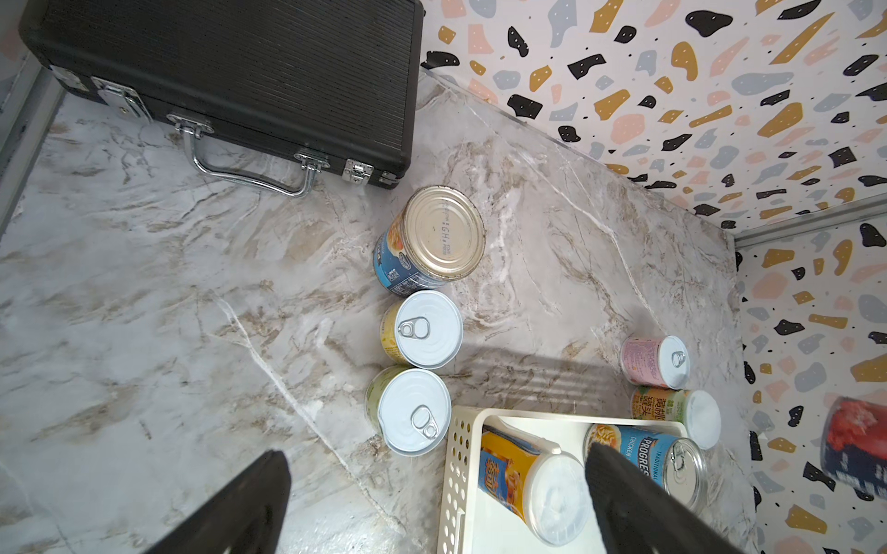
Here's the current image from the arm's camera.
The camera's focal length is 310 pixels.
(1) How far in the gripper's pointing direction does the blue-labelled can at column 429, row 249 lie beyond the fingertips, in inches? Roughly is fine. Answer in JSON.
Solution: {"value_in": 8}
